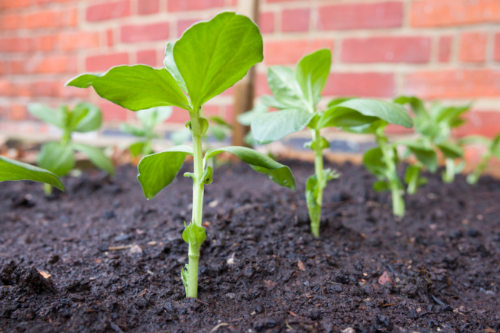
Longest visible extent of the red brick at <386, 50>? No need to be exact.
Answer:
~21 cm
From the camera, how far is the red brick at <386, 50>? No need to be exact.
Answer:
~114 cm
